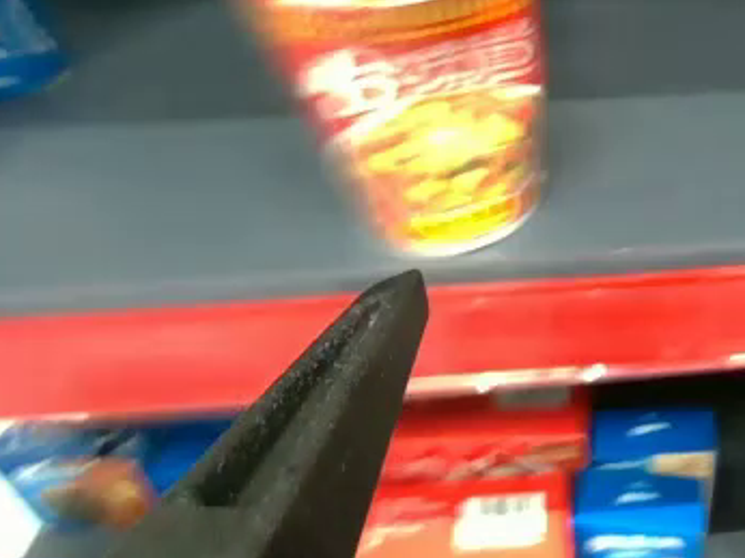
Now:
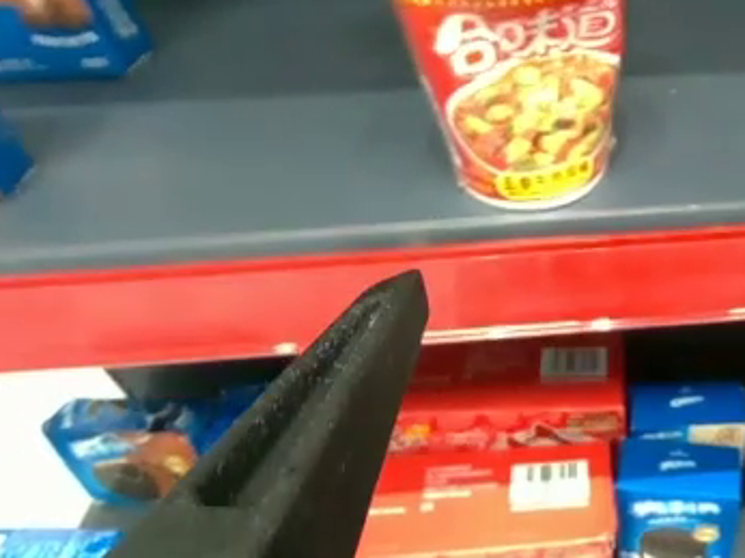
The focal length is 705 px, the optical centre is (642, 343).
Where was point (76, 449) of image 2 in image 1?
[23, 473]
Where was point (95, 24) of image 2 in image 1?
[5, 41]
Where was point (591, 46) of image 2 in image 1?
[506, 77]
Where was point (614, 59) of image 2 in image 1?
[535, 89]
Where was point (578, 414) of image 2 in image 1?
[537, 443]
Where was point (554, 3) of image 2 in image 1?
[457, 34]
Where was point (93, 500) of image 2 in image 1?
[42, 526]
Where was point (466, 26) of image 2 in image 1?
[359, 61]
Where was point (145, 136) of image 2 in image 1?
[47, 165]
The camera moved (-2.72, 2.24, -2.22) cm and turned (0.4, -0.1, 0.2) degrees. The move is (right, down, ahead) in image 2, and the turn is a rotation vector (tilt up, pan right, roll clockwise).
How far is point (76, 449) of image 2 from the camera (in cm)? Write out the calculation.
In image 1: (23, 473)
Lens distortion: too large to triangulate
Depth: about 59.7 cm
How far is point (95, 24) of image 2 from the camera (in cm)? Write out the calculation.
In image 1: (5, 41)
Lens distortion: too large to triangulate
Depth: about 36.2 cm
